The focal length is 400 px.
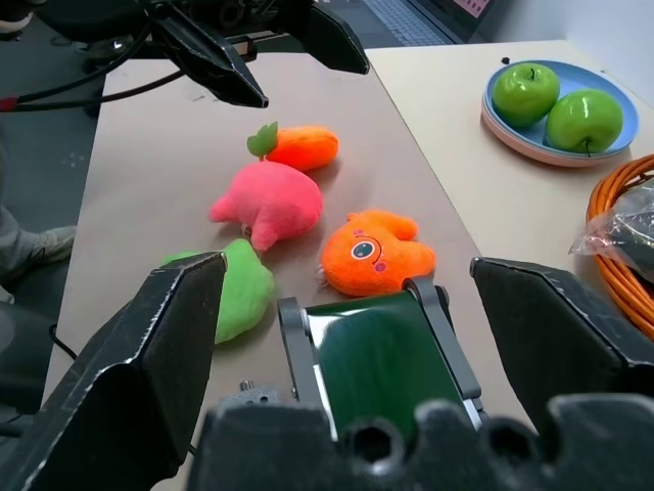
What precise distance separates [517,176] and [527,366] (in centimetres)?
45.6

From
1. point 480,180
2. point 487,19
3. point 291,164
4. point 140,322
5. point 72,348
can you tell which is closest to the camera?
point 140,322

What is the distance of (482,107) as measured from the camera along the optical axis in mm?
519

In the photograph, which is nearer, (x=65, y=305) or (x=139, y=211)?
(x=65, y=305)

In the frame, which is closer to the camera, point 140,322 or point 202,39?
point 140,322

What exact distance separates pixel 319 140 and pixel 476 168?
0.652ft

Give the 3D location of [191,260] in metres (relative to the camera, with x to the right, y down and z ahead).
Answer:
(-0.029, 0.004, 0.088)

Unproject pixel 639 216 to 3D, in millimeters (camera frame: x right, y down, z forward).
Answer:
(249, -22, 316)

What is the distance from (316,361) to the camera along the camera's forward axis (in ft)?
0.816

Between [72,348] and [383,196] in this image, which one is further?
[383,196]

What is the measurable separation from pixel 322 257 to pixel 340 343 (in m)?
0.101

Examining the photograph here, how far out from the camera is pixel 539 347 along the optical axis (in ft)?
0.245

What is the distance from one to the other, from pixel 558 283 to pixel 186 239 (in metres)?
0.354

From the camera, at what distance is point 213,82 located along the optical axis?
0.673 ft

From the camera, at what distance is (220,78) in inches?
7.84

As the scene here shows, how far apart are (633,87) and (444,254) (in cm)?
45.7

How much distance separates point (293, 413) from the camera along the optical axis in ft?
0.160

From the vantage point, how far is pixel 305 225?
1.192 feet

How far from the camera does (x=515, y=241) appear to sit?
0.410 meters

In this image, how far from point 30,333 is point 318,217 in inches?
12.23

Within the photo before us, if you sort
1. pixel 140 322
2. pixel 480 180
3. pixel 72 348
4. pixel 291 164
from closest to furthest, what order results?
pixel 140 322
pixel 72 348
pixel 291 164
pixel 480 180

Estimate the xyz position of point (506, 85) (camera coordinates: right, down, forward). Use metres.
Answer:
(0.221, -0.192, 0.487)

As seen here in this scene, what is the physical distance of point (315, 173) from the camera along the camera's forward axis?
458mm
